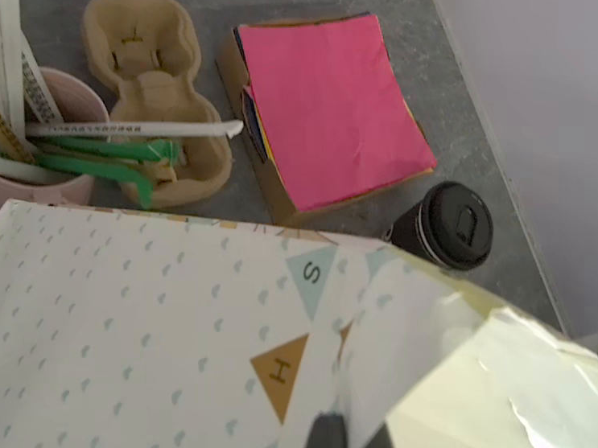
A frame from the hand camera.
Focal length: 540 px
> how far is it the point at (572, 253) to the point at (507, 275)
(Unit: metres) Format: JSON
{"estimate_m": 0.105}
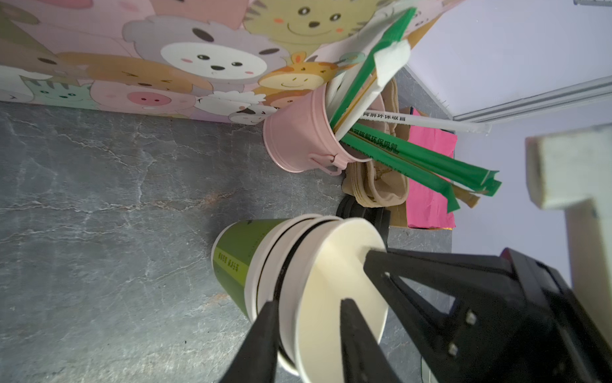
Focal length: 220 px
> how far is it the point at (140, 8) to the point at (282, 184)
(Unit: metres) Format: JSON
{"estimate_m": 0.230}
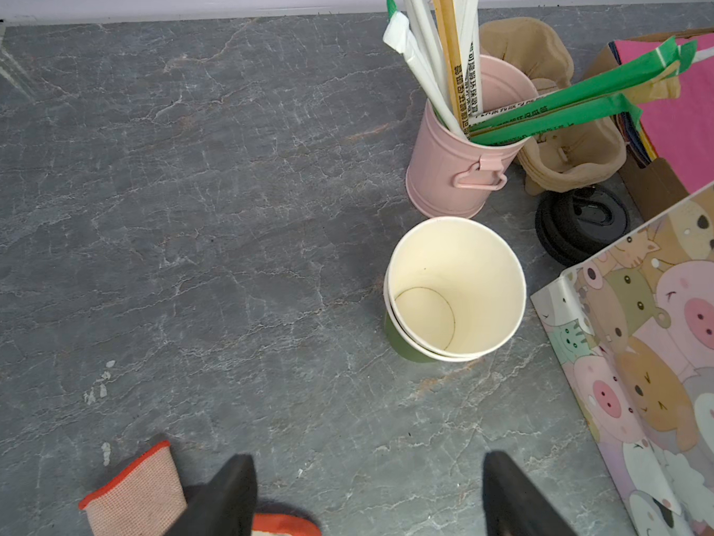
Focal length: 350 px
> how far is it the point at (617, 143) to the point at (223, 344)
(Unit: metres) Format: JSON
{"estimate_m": 0.430}
